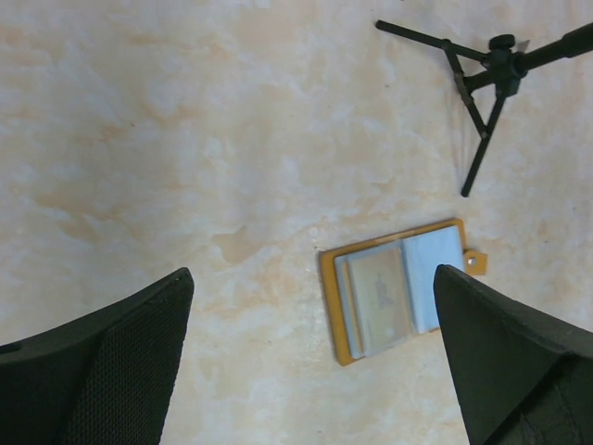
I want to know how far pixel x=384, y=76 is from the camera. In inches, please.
15in
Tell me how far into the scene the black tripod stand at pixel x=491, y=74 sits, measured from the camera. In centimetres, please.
34cm
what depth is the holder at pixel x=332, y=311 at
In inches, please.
14in
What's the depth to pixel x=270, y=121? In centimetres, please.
33cm
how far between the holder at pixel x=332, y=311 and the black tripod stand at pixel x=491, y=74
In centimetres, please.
25cm
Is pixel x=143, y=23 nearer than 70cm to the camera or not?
yes
